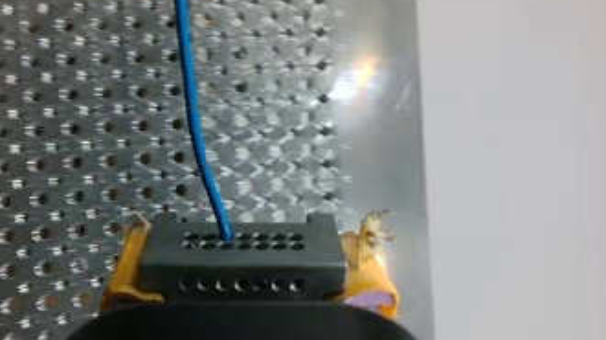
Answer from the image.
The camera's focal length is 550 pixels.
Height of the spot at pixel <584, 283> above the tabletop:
0 cm
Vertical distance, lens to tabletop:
33 cm
